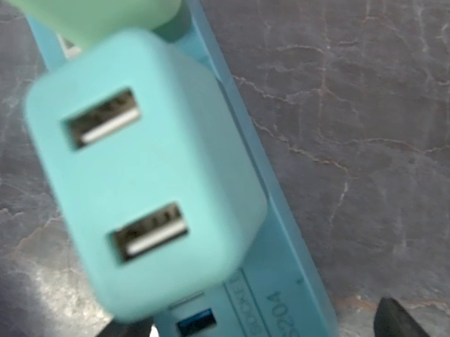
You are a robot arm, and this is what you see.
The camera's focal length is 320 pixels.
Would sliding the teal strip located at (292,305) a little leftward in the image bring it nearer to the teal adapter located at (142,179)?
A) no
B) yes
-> B)
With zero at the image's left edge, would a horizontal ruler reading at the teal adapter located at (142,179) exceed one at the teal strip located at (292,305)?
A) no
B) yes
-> A)
